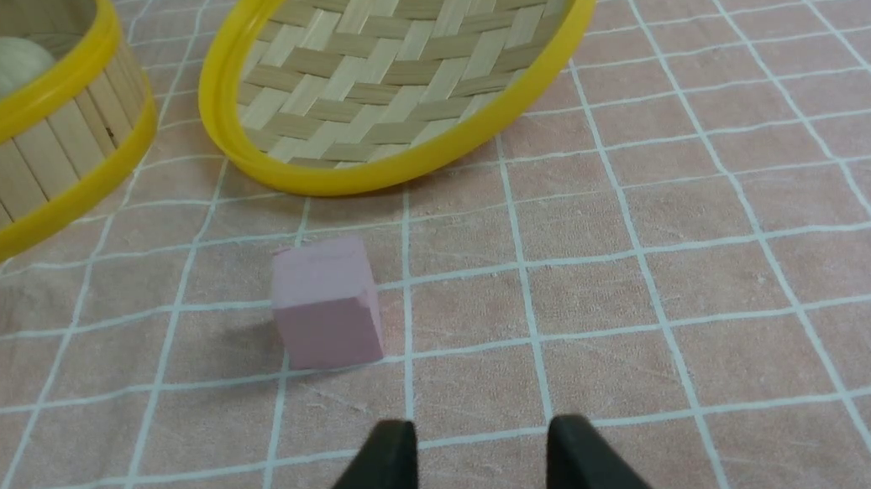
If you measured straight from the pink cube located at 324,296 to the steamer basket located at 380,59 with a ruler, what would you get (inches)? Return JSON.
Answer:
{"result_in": 8.0}
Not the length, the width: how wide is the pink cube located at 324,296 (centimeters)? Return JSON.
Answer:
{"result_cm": 3.7}
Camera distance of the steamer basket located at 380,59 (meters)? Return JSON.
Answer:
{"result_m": 0.427}
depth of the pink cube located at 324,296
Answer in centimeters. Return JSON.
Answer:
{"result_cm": 26.8}
